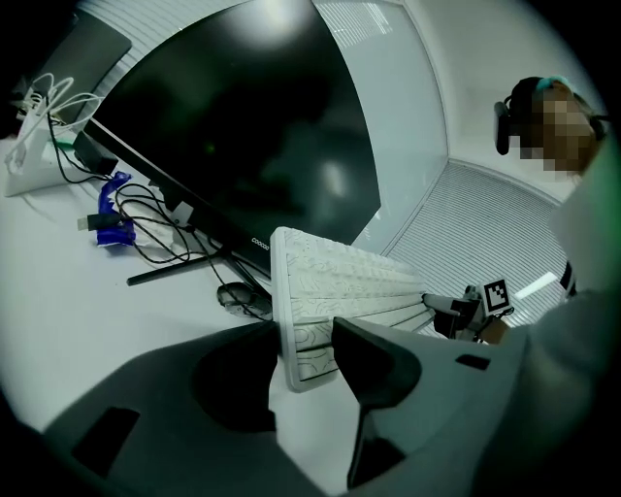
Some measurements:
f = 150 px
Prompt: Now determine: pixel (x=363, y=209) or pixel (x=223, y=308), which is farther from the camera?
Response: pixel (x=363, y=209)

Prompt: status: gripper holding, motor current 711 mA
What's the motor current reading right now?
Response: The motor current is 711 mA.

Prompt: In terms of depth, which comes first from the camera: pixel (x=284, y=249) or pixel (x=185, y=298)?
Response: pixel (x=284, y=249)

Prompt: How far back from the lens is pixel (x=409, y=227)? Report lengths in centimeters. Leave out the unit.
Response: 91.6

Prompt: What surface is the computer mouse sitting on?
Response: A white desk.

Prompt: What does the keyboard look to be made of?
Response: It looks like white plastic.

Prompt: Looking at this photo, would you say pixel (x=260, y=304) is nearer to the camera than the spot at (x=244, y=127)? Reply YES or NO.
Response: NO

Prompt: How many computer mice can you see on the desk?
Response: There is one computer mouse.

